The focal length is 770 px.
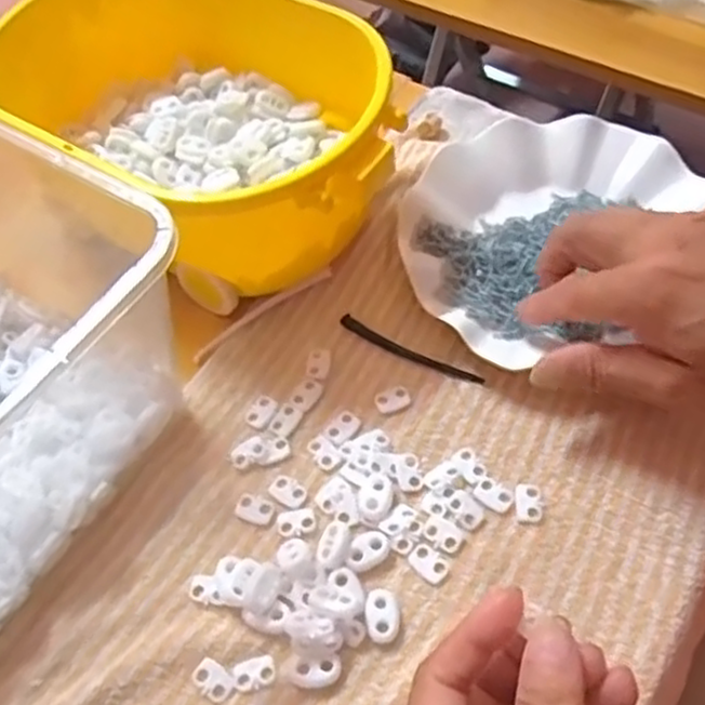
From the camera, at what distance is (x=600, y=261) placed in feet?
1.192

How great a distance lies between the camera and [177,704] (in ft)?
1.097

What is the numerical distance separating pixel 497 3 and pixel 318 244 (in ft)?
1.031

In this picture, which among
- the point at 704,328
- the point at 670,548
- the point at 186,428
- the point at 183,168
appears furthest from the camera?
the point at 183,168

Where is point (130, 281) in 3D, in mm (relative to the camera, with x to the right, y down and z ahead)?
(-82, -26, 283)

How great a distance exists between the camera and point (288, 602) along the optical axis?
1.150 feet

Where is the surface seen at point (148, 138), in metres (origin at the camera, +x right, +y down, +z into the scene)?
(-0.127, -0.133, 0.474)

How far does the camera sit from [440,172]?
0.467 m

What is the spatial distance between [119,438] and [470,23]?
0.427 meters

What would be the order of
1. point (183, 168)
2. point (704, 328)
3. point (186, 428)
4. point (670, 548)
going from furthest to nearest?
point (183, 168)
point (186, 428)
point (670, 548)
point (704, 328)

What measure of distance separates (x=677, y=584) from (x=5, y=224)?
0.406m

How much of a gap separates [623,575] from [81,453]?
10.19 inches

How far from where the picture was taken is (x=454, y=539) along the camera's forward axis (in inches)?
14.28

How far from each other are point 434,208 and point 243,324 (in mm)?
134

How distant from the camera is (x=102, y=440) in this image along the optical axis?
1.196ft

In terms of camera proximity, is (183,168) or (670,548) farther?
(183,168)

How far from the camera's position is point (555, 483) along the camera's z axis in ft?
1.241

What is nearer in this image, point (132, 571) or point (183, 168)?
point (132, 571)

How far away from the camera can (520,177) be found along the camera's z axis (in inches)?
18.84

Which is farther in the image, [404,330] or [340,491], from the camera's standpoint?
[404,330]

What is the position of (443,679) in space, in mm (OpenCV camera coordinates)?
(32, 116, 277)

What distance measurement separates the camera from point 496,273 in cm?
43.1

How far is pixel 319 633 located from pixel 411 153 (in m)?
0.310
